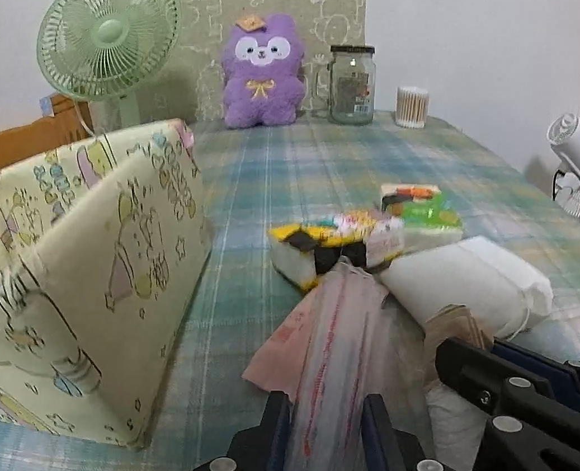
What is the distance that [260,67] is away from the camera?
1.712 feet

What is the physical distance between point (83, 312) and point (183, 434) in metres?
0.073

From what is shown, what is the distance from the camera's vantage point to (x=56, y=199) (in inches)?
8.35

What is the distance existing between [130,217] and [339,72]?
19.20 inches

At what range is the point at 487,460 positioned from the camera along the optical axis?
0.051 m

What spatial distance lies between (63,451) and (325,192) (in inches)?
11.28

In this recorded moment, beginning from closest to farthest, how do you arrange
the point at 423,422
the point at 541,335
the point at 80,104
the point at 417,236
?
1. the point at 423,422
2. the point at 541,335
3. the point at 417,236
4. the point at 80,104

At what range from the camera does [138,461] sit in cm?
11.4

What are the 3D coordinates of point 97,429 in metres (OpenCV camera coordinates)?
(-0.081, 0.072, 0.106)

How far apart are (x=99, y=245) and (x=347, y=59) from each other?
0.515m

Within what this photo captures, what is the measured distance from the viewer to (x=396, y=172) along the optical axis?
366 millimetres

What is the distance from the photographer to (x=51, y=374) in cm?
8.7

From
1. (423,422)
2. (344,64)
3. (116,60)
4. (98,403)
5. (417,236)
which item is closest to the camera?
(98,403)

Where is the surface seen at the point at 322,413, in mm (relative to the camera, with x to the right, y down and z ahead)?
(10, 54, 95)

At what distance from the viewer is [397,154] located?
420 mm

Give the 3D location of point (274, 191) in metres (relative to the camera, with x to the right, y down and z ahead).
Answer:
(-0.015, -0.042, 0.327)

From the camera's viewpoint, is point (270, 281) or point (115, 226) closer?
point (115, 226)

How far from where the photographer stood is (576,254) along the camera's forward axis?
230 mm

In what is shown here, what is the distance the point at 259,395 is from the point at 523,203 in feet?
1.094

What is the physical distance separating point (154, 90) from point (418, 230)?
607mm

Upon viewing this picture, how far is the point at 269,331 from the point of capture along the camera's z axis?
0.581 feet

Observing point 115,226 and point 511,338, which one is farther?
point 511,338

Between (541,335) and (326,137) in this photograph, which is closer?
(541,335)
